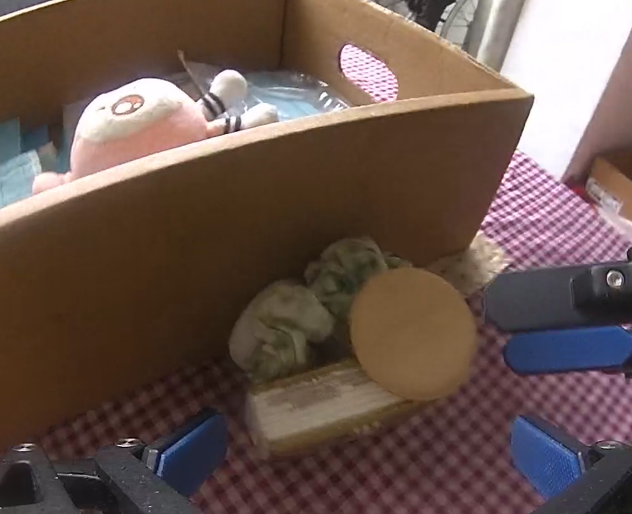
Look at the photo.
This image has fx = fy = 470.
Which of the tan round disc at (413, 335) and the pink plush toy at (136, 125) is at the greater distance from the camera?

pink plush toy

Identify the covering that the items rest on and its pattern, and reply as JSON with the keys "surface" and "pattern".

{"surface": "cloth", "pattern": "checked"}

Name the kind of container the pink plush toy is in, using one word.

Box

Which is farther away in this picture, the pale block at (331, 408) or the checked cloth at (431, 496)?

checked cloth

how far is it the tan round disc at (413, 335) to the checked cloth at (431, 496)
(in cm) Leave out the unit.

7.5

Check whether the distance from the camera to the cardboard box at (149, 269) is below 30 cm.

yes

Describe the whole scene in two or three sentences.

A large open cardboard box holding a pink and white plush toy and some light blue items stands on a checked cloth. In front of it are a round tan disc, a pale block-like item and some crumpled greenish bundles. Black gripper parts with blue pads reach in from the edges of the view.

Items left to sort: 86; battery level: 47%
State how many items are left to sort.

There are 86 items left to sort.

